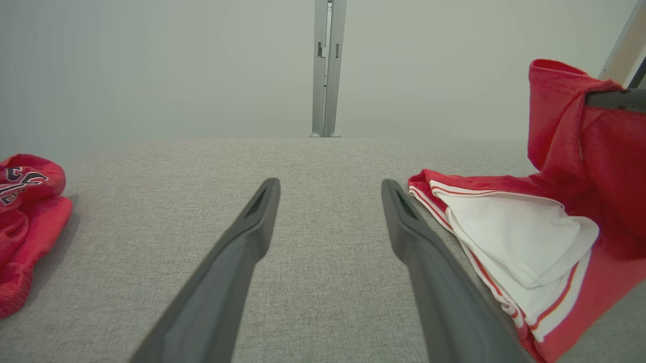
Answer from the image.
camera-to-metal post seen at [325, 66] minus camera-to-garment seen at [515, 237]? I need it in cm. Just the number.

45.4

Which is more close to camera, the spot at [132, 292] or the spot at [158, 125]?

spot at [132, 292]

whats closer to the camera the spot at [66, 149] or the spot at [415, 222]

spot at [415, 222]

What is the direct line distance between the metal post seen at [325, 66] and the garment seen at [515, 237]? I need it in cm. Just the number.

61.3

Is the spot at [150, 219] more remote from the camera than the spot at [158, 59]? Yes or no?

No

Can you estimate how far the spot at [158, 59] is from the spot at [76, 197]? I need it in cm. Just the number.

49.0

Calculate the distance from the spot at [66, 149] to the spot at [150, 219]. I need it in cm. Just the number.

75.7

